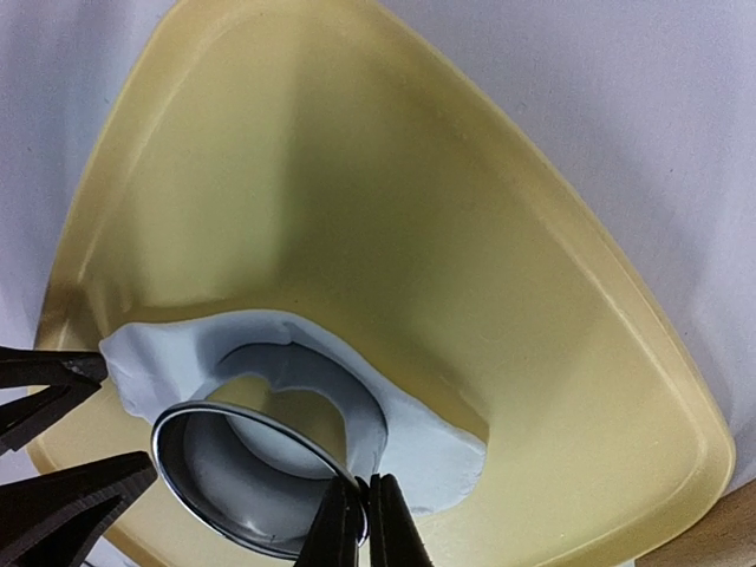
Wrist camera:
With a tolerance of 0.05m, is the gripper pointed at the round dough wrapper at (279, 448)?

Yes.

